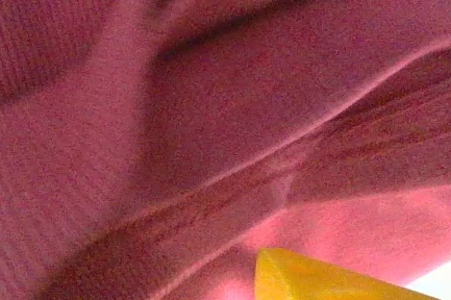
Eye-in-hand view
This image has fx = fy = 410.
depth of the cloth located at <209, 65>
Approximately 9cm

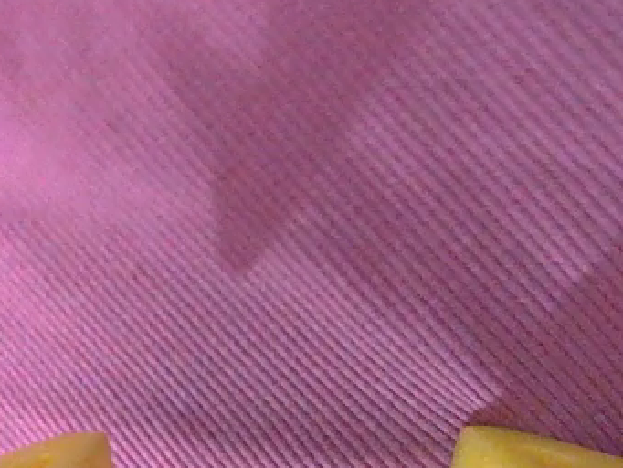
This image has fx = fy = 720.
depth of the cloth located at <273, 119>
Approximately 9cm

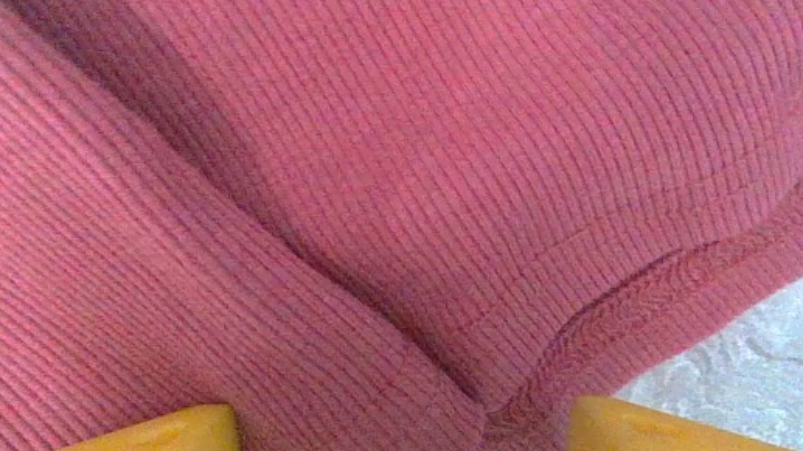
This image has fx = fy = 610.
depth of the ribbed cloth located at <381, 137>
Approximately 9cm

